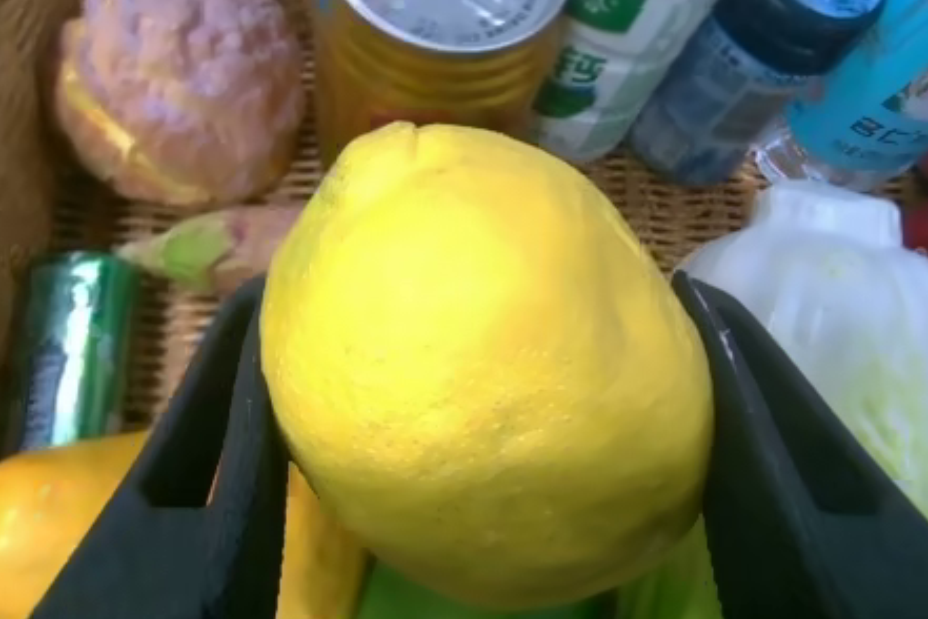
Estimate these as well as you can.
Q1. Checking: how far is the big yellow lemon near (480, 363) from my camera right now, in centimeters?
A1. 8.3 cm.

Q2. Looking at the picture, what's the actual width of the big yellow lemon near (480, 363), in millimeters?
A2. 76 mm.

